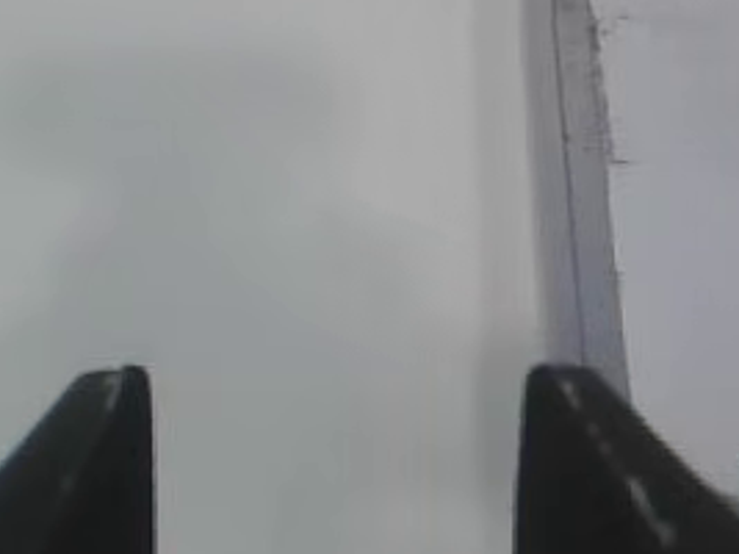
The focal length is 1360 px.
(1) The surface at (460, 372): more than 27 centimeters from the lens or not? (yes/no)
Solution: Yes.
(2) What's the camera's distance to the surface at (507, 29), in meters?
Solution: 0.411 meters.
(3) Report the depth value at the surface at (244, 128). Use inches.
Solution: 15.5 inches.
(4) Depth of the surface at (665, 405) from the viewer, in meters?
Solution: 0.345 meters.
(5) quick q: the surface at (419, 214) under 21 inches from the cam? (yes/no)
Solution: Yes.
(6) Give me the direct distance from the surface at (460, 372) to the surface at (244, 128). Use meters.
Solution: 0.099 meters.
